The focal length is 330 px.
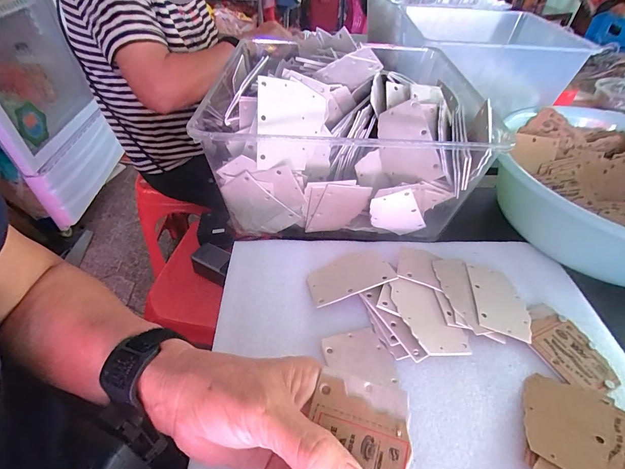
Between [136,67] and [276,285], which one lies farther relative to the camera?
[136,67]

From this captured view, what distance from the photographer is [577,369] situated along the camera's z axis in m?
0.285

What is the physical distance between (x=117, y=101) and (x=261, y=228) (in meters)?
0.611

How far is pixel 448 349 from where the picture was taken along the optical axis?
0.280 m

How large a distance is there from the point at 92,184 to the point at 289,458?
69.70 inches

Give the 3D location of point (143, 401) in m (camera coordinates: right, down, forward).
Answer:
(-0.104, 0.103, 0.203)

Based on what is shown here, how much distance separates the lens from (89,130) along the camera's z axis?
1.489 m

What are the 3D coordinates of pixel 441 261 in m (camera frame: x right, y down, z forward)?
(0.138, 0.029, 0.354)

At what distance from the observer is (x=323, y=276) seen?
0.346 metres

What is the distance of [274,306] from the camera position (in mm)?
325

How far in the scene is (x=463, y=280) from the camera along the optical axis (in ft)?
1.107

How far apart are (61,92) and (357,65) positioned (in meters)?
1.639

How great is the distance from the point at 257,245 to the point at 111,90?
63.2 cm

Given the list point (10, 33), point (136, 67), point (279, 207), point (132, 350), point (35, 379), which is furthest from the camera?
point (10, 33)

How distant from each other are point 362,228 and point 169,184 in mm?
668

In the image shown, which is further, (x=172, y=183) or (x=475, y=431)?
(x=172, y=183)

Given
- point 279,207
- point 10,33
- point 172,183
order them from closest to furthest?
point 279,207
point 172,183
point 10,33

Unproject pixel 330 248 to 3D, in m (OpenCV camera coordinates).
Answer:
(0.021, 0.016, 0.383)

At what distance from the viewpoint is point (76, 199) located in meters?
1.479

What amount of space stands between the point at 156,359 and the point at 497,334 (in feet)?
0.927

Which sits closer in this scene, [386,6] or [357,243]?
[357,243]

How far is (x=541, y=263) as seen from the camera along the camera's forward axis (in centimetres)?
37.6

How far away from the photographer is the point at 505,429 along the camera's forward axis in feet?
0.829
